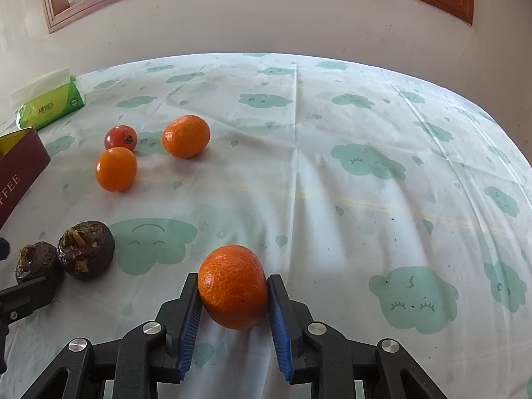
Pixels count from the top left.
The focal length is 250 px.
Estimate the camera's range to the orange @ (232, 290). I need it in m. 0.096
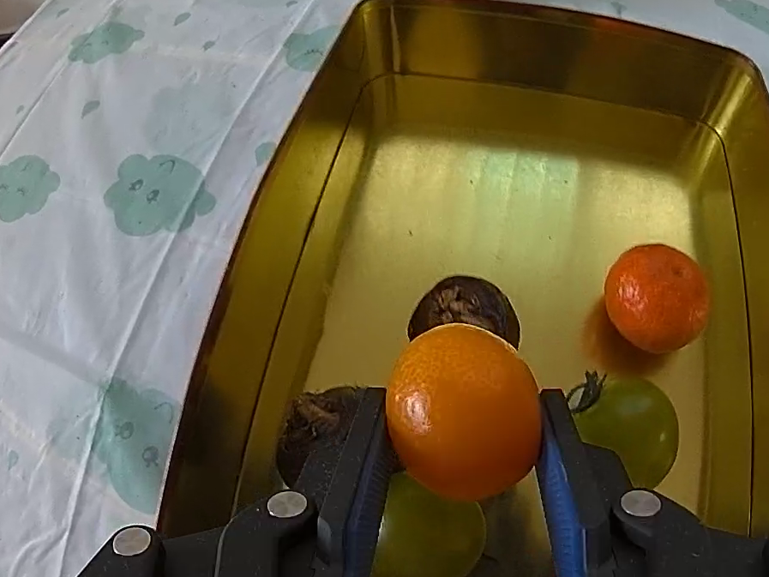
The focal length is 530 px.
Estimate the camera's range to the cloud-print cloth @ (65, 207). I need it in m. 0.207
